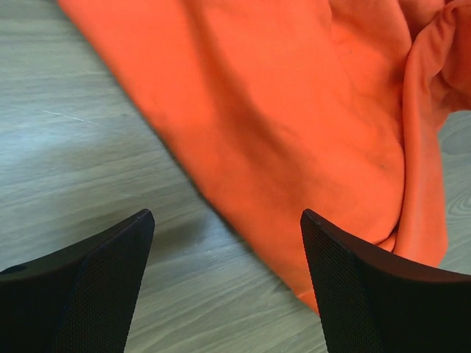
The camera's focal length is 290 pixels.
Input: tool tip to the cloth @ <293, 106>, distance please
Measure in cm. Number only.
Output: 8.0
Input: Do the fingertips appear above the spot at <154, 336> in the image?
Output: yes
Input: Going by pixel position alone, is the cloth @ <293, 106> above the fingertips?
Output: yes
